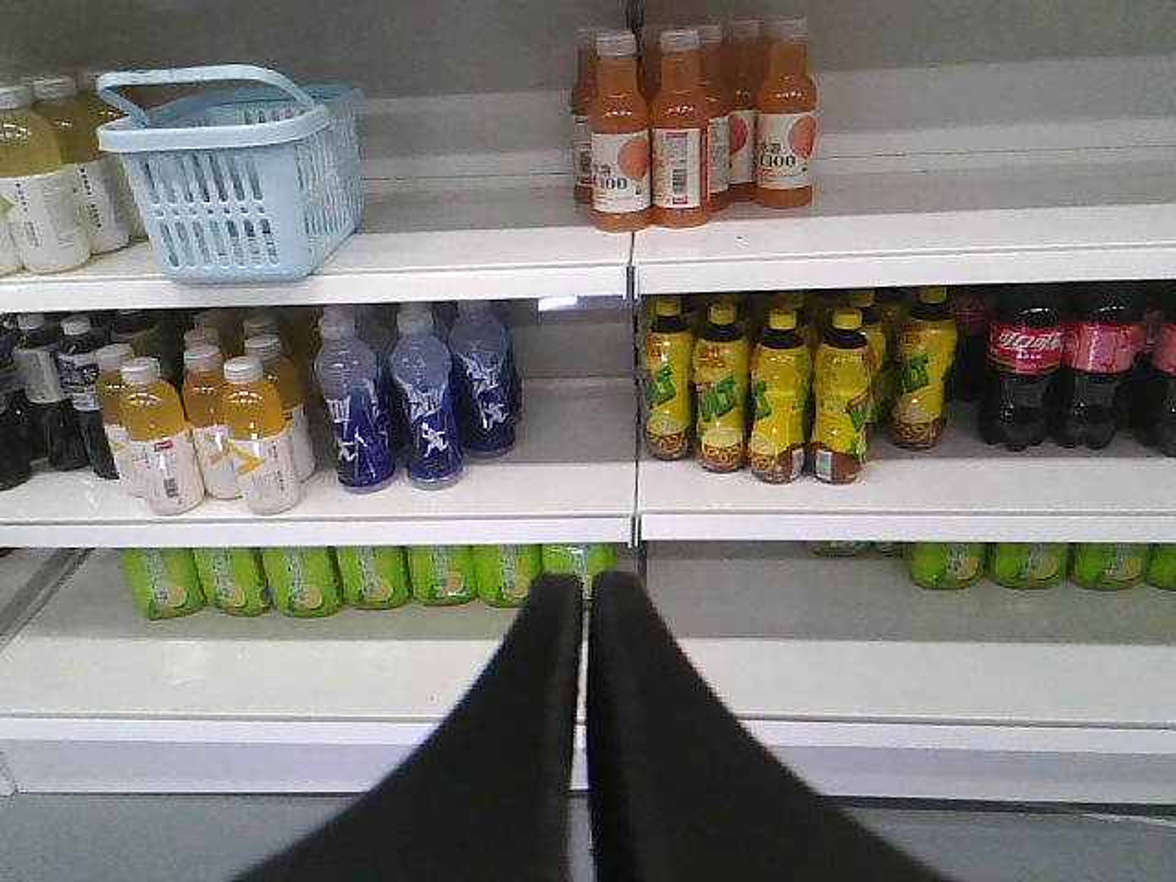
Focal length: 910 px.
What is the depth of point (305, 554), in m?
1.24
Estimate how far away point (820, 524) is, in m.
1.01
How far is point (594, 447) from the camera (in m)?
1.17
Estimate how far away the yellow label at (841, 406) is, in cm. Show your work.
True span ≈ 11.8 cm
Edges: (840, 450), (843, 349)
Span in the image = √((843 − 840)² + (450 − 349)²) = 101 px
Depth = focal length × true span / span in the image = 910 × 11.8 / 101 = 106.3 cm
